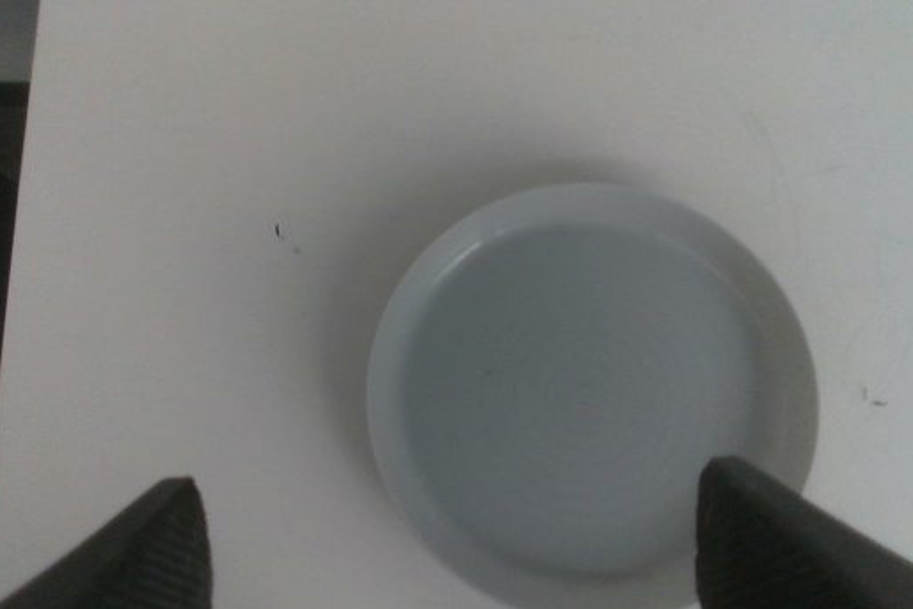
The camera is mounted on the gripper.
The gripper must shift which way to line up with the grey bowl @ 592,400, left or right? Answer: right
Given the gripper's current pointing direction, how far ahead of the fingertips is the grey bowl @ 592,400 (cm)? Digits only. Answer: 20.0
